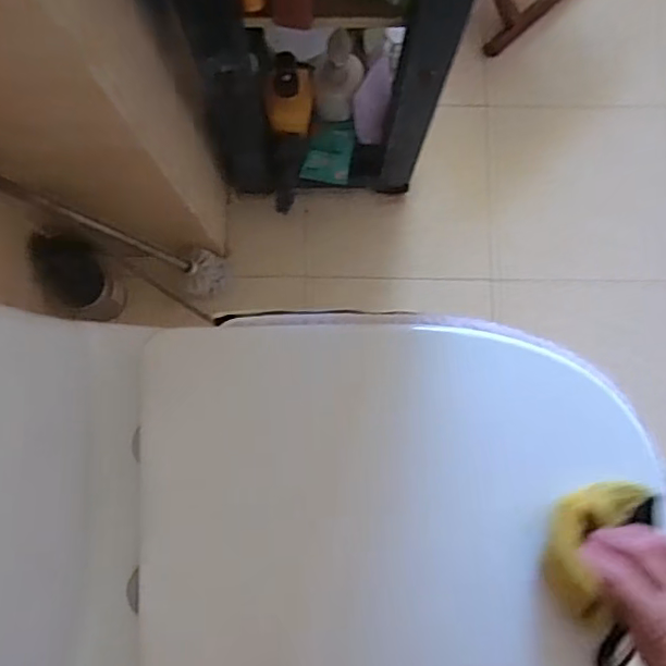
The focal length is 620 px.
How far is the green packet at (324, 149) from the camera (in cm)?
91.8
